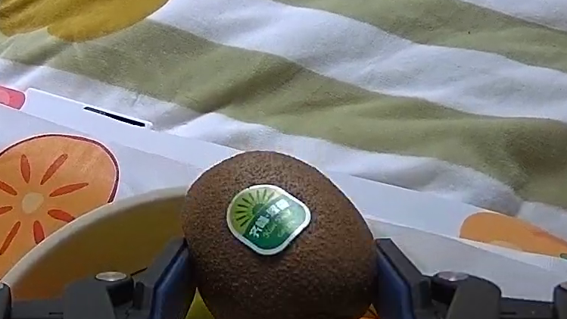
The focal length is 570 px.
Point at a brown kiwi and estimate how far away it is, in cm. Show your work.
Pixel: (281, 250)
Edge pixels: (199, 290), (357, 210)
Size in the image = sqrt((357 - 199)^2 + (290 - 210)^2) = 177 px
Real size ≈ 4.1 cm
Distance = focal length * real size / size in the image = 570 * 4.1 / 177 = 13.2 cm
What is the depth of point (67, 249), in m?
0.206
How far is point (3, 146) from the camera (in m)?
0.281
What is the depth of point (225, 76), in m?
0.518
